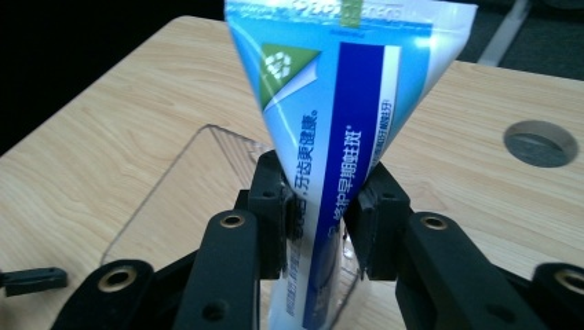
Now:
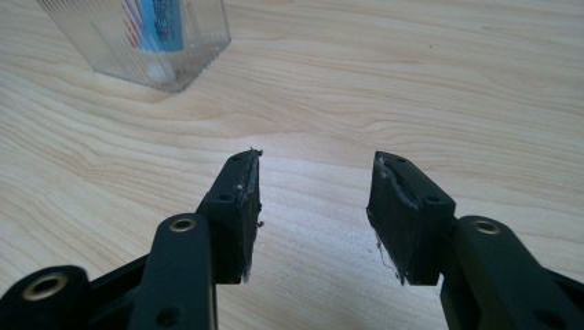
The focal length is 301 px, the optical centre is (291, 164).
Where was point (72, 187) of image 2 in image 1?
out of view
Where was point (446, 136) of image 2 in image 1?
out of view
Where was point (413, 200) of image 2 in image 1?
on the gripper
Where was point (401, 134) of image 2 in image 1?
out of view
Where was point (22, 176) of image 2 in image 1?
out of view
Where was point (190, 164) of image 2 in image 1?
out of view
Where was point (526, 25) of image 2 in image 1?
out of view
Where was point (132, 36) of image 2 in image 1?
out of view
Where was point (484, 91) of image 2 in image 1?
out of view
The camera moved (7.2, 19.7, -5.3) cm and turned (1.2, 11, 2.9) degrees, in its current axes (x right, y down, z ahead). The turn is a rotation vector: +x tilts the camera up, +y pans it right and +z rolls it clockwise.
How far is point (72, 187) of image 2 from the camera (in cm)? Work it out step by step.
Match in image 1: out of view, so can't triangulate
Estimated depth ≈ 18.6 cm
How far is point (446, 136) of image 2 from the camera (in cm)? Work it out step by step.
Match in image 1: out of view, so can't triangulate
Estimated depth ≈ 18.3 cm
